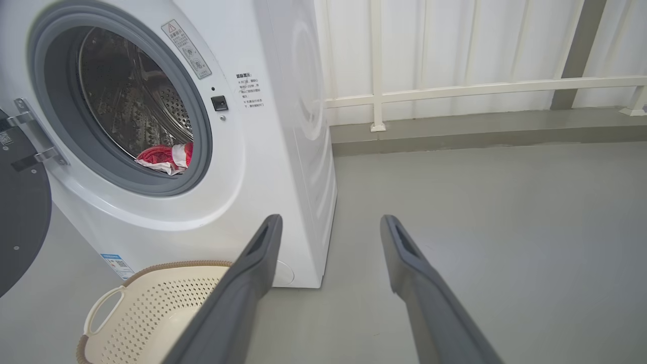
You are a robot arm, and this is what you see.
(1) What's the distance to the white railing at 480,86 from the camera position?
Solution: Roughly 101.1 centimeters from the viewpoint.
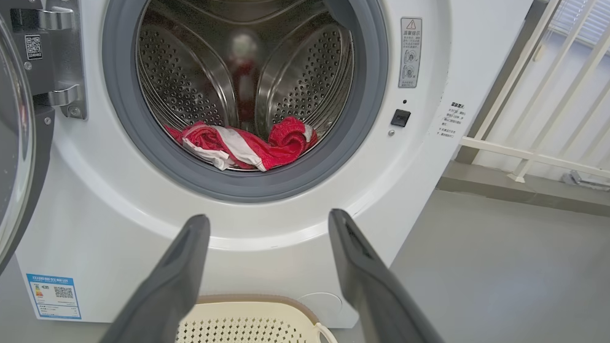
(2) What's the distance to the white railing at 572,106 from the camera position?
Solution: Roughly 128.1 centimeters from the viewpoint.
